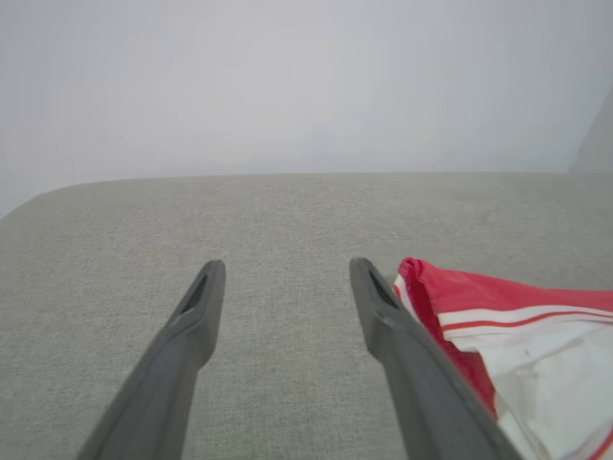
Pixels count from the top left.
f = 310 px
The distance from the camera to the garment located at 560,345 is 17.9 cm.
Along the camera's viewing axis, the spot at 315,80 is 53.1 cm out.
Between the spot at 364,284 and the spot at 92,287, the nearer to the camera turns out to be the spot at 364,284.
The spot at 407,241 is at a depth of 31.0 cm.
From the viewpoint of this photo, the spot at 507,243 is 31.6 cm away.
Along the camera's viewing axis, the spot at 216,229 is 32.2 cm out.
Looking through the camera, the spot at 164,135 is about 54.1 cm away.
